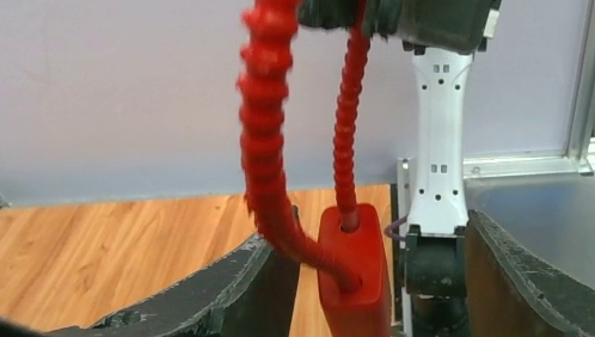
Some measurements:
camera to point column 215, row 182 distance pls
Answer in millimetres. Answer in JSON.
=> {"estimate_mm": 934}
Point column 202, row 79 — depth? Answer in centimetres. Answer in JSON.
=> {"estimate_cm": 81}
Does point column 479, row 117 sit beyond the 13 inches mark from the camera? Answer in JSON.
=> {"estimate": true}
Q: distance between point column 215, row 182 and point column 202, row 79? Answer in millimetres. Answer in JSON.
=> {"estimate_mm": 199}
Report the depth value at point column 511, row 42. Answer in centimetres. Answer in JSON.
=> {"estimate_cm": 70}
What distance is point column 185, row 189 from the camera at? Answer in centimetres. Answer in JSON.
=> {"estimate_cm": 95}
